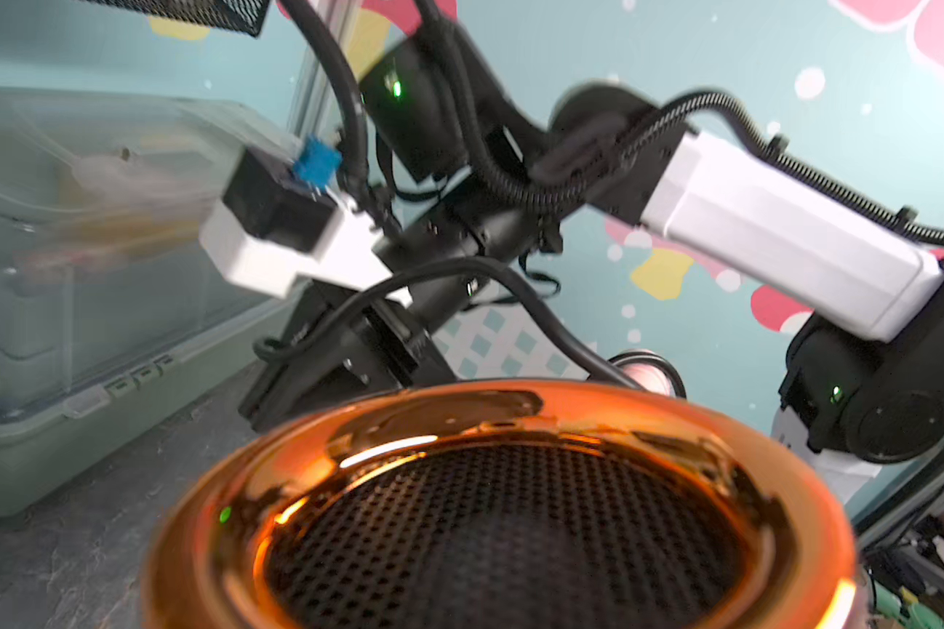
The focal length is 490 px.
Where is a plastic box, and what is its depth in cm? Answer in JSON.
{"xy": [23, 313], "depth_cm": 28.0}
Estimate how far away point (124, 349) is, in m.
0.357
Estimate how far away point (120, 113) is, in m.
0.433
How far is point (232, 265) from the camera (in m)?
0.188
